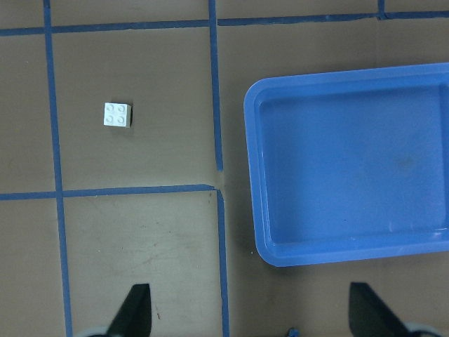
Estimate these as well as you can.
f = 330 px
Does the white block @ (x=117, y=112) come after or before the image centre in a right-to-left scan? Format: JSON
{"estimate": "after"}
Hand placement for shoving the white block @ (x=117, y=112) away from the gripper: right or left side of it, from the camera's view? Format: JSON
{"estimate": "right"}
